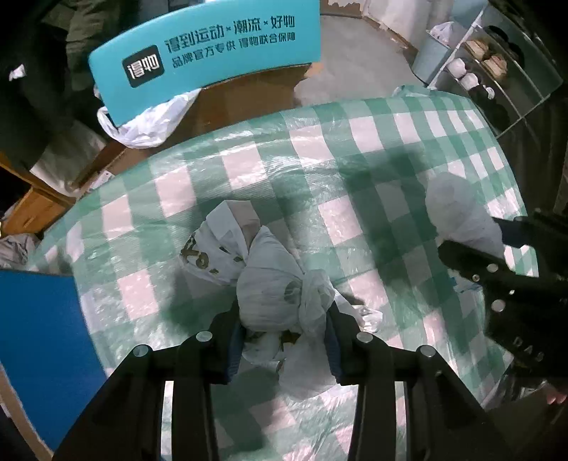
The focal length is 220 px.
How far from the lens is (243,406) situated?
0.454 ft

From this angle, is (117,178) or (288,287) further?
(117,178)

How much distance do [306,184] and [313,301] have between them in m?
0.107

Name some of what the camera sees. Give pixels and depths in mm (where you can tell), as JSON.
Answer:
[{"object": "loose white plastic bag", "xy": [149, 124], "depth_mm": 237}, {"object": "cardboard box", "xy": [241, 103], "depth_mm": 332}, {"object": "green-and-white checked tablecloth", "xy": [355, 170], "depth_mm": 180}, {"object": "blue panel", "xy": [36, 337]}]

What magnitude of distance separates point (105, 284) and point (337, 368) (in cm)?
18.2

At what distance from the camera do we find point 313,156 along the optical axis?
0.572 ft

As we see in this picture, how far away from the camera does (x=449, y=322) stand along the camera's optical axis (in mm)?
169

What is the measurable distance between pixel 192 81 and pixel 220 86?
48 millimetres

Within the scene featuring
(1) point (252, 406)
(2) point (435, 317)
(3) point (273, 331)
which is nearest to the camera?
(3) point (273, 331)

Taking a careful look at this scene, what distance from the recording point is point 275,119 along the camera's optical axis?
0.544ft

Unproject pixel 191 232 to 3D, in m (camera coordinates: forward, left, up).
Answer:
(0.158, 0.071, 0.005)

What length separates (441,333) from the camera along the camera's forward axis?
0.544 feet

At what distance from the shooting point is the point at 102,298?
0.433ft

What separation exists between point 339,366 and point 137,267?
0.160m

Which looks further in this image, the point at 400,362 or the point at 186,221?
the point at 186,221

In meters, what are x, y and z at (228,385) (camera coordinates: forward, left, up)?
(0.141, 0.043, -0.117)

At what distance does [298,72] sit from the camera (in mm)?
308

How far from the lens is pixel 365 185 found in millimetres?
182
